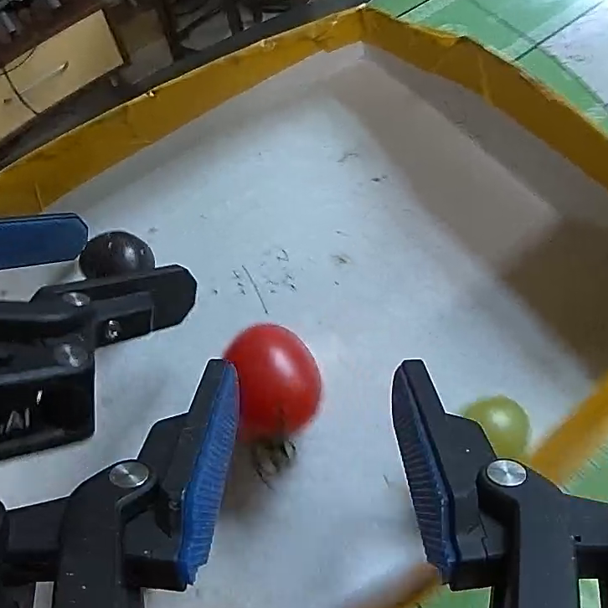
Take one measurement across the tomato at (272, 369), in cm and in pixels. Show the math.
Real span ≈ 3.1 cm
Opposite edges: (265, 324), (285, 438)
Span in the image = √((285 - 265)² + (438 - 324)²) = 116 px
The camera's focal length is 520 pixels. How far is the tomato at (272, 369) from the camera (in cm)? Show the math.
Distance = focal length · real span / span in the image = 520 · 3.1 / 116 = 13.9 cm
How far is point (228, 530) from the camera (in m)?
0.13
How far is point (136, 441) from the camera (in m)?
0.15
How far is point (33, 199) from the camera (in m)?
0.19
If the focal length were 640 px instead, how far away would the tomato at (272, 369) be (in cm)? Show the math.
Distance = focal length · real span / span in the image = 640 · 3.1 / 116 = 17.1 cm
